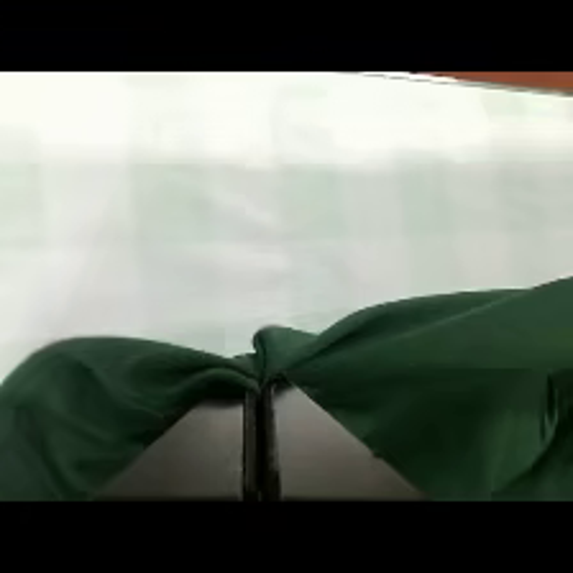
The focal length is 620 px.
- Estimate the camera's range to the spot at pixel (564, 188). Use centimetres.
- 41.3 centimetres
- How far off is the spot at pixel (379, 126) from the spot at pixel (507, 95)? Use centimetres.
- 11.3 centimetres
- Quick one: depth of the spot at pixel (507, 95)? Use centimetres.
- 40.8 centimetres
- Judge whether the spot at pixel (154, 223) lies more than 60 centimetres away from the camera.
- No
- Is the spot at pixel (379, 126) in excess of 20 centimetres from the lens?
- Yes
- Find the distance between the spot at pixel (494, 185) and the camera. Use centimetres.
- 38.7 centimetres
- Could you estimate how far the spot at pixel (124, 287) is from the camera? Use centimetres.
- 27.9 centimetres
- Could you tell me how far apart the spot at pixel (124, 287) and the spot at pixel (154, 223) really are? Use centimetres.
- 3.4 centimetres
